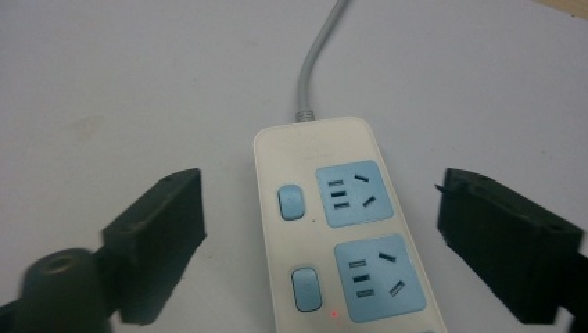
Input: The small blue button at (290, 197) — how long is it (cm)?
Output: about 1.9 centimeters
